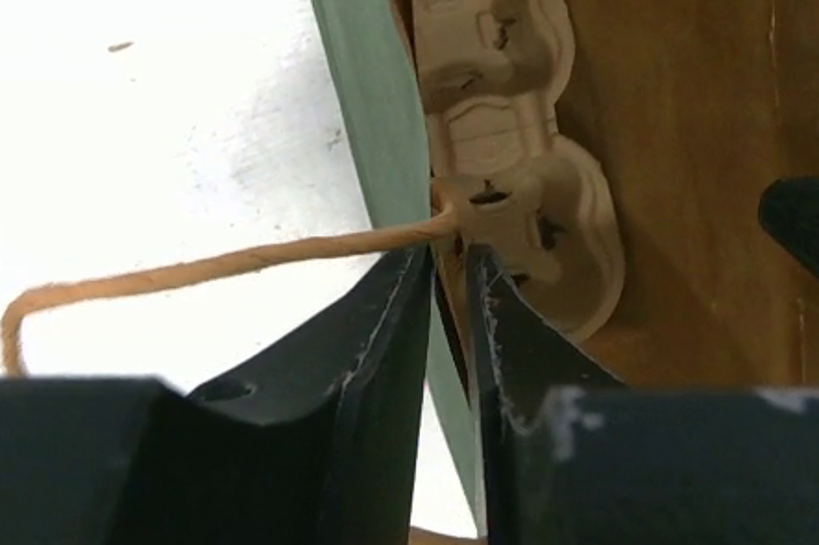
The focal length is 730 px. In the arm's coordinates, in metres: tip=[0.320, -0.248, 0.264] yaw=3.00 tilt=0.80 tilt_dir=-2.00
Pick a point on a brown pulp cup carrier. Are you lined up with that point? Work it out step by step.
Brown pulp cup carrier: pixel (494, 32)
Where the gripper would land if lowered vertically: (340, 145)
Error right in the image ≈ 0.069 m
Error up in the image ≈ 0.058 m
Image right, in the arm's axes = (cos(yaw), sin(yaw)) = (cos(3.00), sin(3.00)) = (-0.990, 0.141)
Image up, in the arm's axes = (-sin(yaw), cos(yaw)) = (-0.141, -0.990)
Move = error right × image right + error up × image up = 0.069 × (-0.990, 0.141) + 0.058 × (-0.141, -0.990) = (-0.076, -0.048) m
Goal = tip + move = (0.320, -0.248) + (-0.076, -0.048) = (0.244, -0.296) m
Length of the move = √((-0.076)² + (-0.048)²) = 0.090 m
Lined up (within 0.02 m)? 0.090 ≥ 0.02, so no
